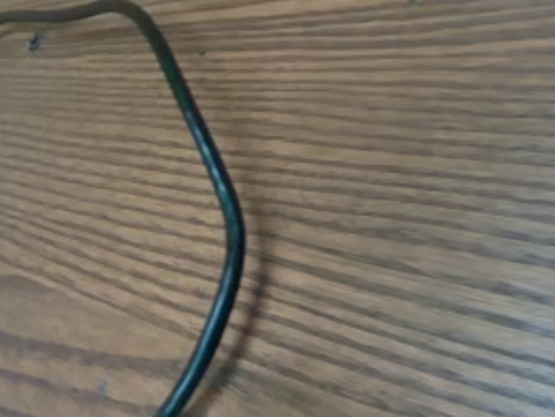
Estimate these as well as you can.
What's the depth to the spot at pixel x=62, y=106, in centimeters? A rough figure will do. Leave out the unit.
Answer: 25
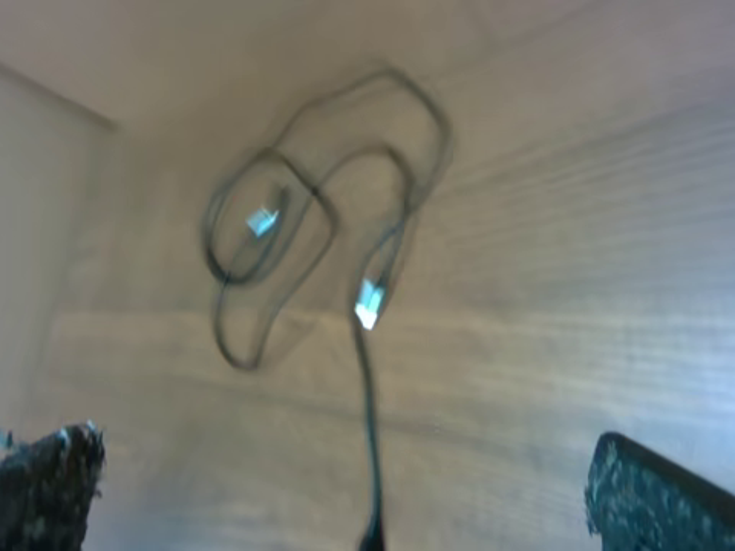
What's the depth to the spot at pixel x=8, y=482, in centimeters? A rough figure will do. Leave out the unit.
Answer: 7
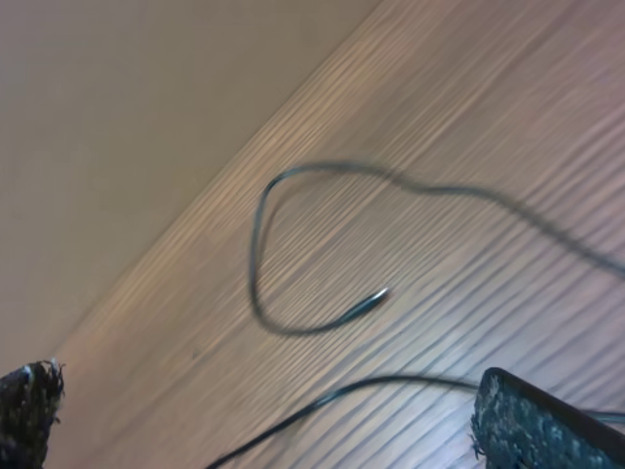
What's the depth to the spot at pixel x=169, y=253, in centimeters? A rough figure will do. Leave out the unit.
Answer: 45
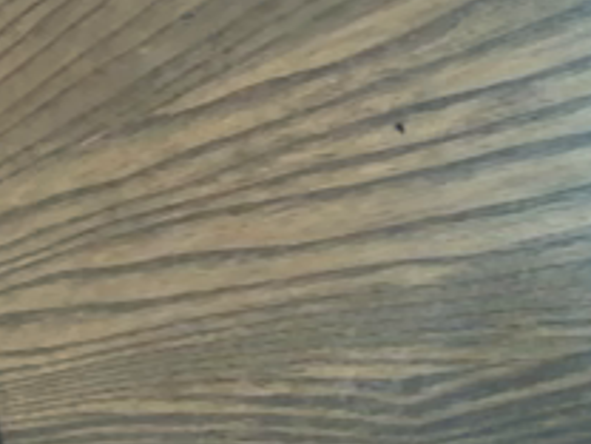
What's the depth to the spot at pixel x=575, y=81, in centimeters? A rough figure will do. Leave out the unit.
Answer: 16
